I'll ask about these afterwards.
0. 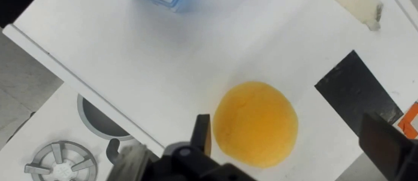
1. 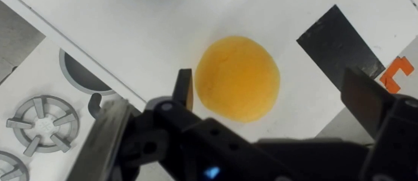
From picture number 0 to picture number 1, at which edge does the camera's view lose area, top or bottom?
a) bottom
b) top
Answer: b
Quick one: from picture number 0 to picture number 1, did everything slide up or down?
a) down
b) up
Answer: b
